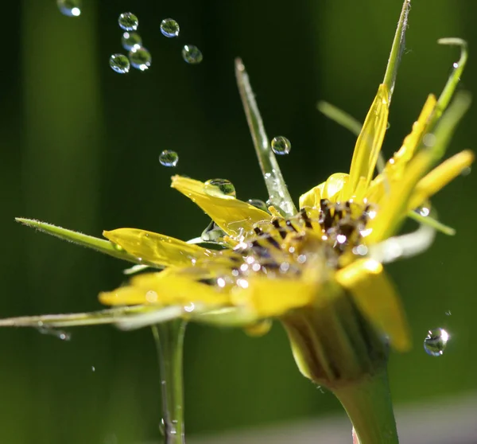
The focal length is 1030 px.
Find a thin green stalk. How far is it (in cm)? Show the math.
Location: (262, 145)
Endpoints: (235, 59), (286, 215)
Span in pixels = √((286 − 235)² + (215 − 59)²) = 164 px
Real span ≈ 2.1 cm
Distance from the camera = focal length × real span / span in pixels = 1030 × 2.1 / 164 = 13.2 cm
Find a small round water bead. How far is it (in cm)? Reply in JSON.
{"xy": [219, 188], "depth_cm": 14.1}
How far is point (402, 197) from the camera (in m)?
0.10
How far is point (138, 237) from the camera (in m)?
0.13
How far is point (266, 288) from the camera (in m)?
0.09
